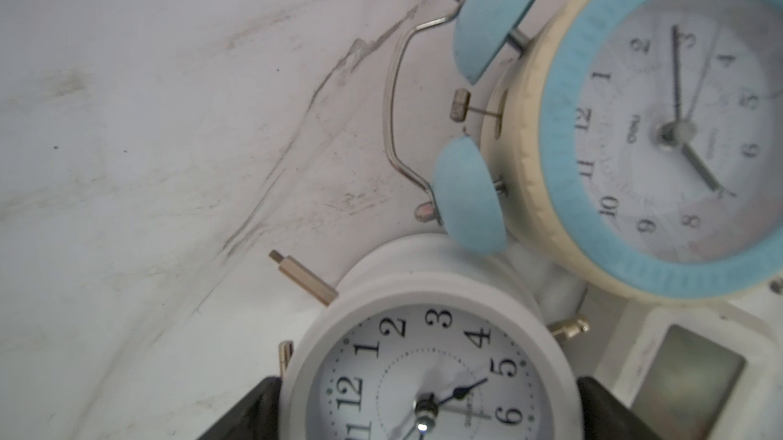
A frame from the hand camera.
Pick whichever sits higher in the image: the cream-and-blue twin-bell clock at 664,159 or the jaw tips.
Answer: In the image, the cream-and-blue twin-bell clock at 664,159 appears higher than the jaw tips.
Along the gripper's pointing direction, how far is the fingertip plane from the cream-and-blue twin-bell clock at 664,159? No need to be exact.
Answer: Around 2 centimeters to go.
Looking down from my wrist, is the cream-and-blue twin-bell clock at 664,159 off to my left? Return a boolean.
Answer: False
